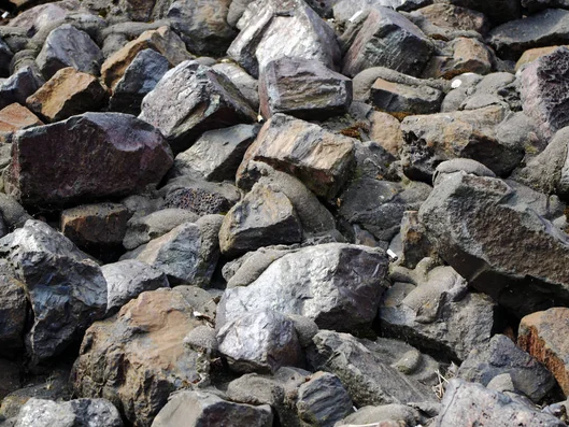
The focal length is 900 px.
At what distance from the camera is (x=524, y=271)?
683cm

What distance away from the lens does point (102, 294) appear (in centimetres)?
711

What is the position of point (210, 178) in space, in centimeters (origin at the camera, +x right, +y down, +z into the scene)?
(-80, -38, 972)

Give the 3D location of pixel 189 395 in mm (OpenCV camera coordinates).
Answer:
(-606, 1164, 5760)

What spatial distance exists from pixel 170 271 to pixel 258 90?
3.42 metres

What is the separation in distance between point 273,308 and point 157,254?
5.38 feet

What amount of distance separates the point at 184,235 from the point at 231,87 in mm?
2787

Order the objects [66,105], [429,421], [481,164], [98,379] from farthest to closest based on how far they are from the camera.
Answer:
[66,105] > [481,164] > [98,379] > [429,421]

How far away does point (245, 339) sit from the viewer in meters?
6.34

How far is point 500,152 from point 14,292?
4.85 metres

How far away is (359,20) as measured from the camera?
11843mm

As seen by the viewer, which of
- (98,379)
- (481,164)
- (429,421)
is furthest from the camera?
(481,164)

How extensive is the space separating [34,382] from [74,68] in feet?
18.4

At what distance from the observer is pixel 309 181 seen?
8725mm

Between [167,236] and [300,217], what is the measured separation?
4.21 feet

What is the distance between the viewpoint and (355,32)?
11.8m

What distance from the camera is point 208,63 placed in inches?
473

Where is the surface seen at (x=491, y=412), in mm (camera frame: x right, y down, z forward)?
(1108, 1067, 4811)

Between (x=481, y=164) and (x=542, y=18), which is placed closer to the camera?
(x=481, y=164)

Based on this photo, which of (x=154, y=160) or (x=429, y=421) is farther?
(x=154, y=160)

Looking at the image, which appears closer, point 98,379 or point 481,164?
point 98,379

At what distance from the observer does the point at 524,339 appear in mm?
6683

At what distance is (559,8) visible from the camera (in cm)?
1197
